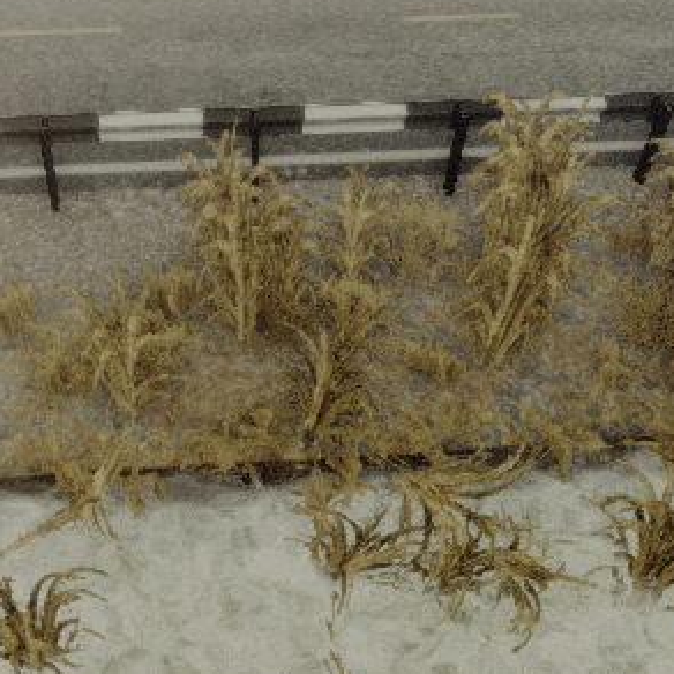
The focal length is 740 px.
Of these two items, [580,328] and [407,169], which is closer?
[580,328]

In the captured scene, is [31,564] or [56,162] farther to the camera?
[56,162]

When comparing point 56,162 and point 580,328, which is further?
point 56,162

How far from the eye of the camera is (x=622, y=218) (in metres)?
7.75

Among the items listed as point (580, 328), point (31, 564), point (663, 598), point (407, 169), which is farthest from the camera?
point (407, 169)

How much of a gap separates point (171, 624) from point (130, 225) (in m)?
3.68

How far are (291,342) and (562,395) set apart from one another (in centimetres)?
207

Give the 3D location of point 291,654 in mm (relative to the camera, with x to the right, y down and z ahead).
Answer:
(-337, 2045, 5076)

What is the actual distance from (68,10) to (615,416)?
30.5ft

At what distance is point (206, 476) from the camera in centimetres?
532

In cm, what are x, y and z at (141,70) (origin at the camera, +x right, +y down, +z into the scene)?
(-251, -343, 893)

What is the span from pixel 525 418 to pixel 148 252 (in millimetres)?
3501

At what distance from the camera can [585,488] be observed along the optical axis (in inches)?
230

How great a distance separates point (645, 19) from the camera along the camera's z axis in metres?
11.1

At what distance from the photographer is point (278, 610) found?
5231 mm

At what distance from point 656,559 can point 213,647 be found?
2.82 m

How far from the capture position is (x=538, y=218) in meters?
5.21

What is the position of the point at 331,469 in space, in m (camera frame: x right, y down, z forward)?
(-0.08, 0.93, 5.49)

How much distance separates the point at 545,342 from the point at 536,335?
137 millimetres

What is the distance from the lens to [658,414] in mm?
6048

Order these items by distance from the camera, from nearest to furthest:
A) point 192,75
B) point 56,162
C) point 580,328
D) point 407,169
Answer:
1. point 580,328
2. point 56,162
3. point 407,169
4. point 192,75

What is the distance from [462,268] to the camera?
22.4 feet

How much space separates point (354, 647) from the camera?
16.9ft
